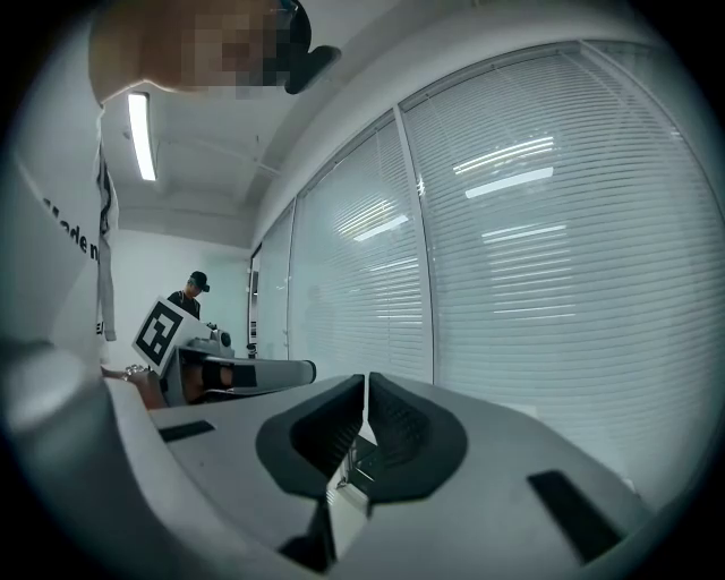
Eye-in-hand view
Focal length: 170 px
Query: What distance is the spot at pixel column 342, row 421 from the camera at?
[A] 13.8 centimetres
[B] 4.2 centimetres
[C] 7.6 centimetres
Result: C
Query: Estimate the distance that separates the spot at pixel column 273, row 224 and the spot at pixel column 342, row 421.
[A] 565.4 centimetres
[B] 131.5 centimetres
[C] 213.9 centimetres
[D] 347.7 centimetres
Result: C
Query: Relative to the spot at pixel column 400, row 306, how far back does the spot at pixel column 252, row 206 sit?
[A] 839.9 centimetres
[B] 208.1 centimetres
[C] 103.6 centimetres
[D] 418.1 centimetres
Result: B
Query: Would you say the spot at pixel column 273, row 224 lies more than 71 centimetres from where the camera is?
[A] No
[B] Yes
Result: B
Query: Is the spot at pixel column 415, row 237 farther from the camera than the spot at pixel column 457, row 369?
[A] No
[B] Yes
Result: B
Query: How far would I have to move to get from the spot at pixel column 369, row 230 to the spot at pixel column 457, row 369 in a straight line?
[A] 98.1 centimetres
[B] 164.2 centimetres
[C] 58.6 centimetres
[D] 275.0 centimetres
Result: C
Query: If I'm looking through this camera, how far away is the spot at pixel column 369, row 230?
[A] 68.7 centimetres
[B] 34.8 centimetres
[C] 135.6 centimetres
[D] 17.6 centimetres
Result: A
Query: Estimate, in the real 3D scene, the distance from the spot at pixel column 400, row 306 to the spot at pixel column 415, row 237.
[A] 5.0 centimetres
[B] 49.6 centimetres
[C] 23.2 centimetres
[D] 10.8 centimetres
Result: C
